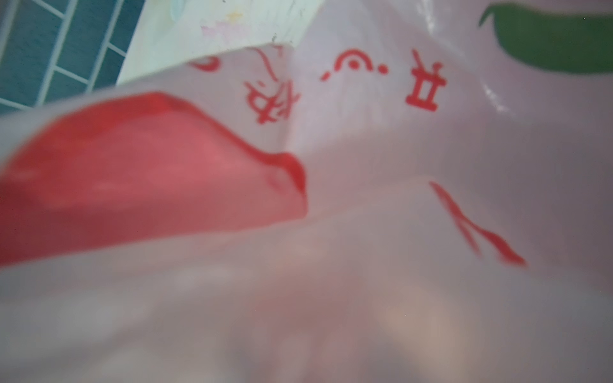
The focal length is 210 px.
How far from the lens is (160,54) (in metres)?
0.283

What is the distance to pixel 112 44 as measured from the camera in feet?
1.090

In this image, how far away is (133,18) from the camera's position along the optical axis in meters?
0.339

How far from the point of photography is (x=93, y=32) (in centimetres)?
31.2

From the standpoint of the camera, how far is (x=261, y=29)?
0.716 feet

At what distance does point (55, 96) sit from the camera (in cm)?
30.9

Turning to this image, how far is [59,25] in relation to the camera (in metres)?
0.285

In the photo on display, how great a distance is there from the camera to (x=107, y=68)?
34.0 cm

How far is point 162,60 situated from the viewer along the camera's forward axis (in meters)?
0.281
